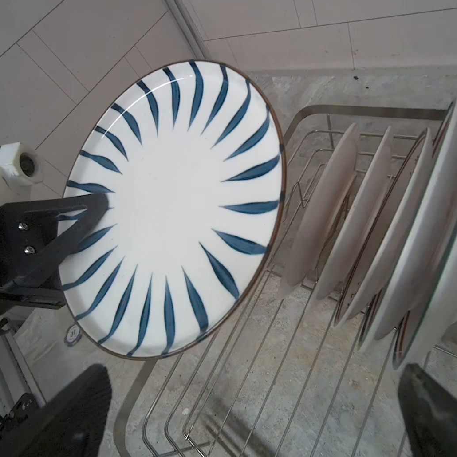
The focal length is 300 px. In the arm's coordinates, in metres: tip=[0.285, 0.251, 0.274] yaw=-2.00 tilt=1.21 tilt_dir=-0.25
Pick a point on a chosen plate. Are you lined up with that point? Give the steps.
Chosen plate: at (180, 152)
Spot straight below the gripper: (367, 445)
Error right in the image ≈ -0.069 m
Error up in the image ≈ 0.155 m
Image right, in the arm's axes = (cos(yaw), sin(yaw)) = (cos(-2.00), sin(-2.00)) = (-0.416, -0.909)
Image up, in the arm's axes = (-sin(yaw), cos(yaw)) = (0.909, -0.416)
Move = error right × image right + error up × image up = -0.069 × (-0.416, -0.909) + 0.155 × (0.909, -0.416) = (0.170, -0.002) m
Goal = tip + move = (0.285, 0.251) + (0.170, -0.002) = (0.455, 0.249) m
Length of the move = √(0.170² + (-0.002)²) = 0.170 m
Lined up (within 0.02 m)? 0.170 ≥ 0.02, so no
